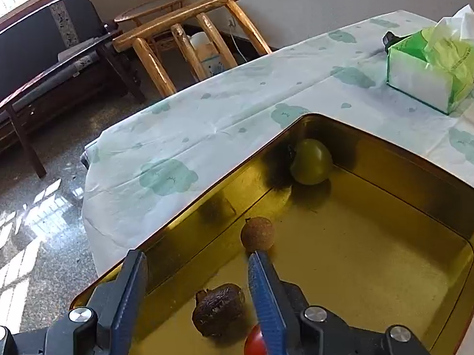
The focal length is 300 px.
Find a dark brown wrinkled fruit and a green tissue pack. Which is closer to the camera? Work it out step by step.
Dark brown wrinkled fruit: pixel (218, 306), depth ≈ 16.8 cm
Green tissue pack: pixel (432, 65), depth ≈ 23.1 cm
Depths: 16.8 < 23.1
Closer to the camera: dark brown wrinkled fruit
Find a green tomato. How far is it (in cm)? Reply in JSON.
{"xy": [312, 165], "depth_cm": 22.5}
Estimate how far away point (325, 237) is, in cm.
20.4
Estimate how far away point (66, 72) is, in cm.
176.0
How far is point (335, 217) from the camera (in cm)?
21.3
